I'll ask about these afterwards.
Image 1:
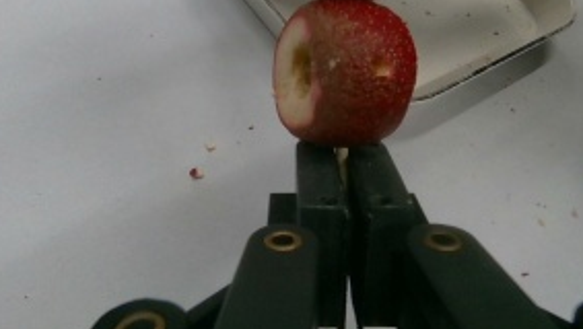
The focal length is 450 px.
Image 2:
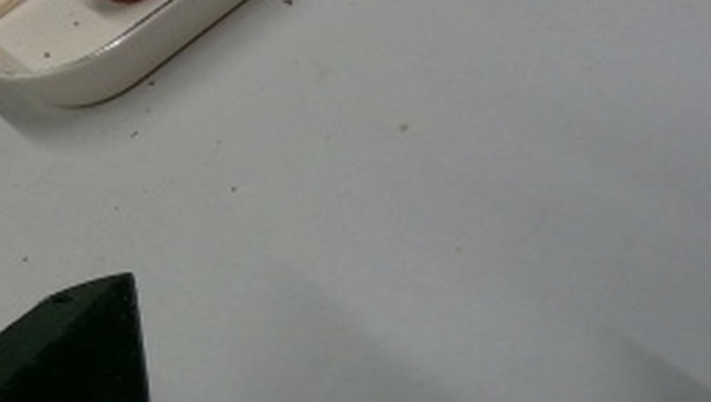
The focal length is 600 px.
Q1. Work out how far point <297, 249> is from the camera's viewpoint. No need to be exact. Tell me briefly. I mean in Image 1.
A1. Estimated at 7cm.

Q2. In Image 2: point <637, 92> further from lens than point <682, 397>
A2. yes

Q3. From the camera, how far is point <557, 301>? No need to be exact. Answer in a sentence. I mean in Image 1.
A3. The camera is 14cm from point <557, 301>.

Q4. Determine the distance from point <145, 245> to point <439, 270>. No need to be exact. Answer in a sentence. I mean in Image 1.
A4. It comes to 9cm.

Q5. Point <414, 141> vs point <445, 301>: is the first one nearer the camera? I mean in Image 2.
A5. no

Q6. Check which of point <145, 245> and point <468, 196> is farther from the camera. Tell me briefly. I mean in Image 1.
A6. Farther: point <468, 196>

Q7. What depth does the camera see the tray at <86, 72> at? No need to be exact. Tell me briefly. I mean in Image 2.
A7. Around 17cm.

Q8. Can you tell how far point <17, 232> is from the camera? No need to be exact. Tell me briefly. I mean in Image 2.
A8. Around 16cm.

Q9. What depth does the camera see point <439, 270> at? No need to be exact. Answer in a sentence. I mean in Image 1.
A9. I'd estimate 6cm.

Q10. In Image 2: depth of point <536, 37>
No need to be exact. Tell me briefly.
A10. 17cm or so.

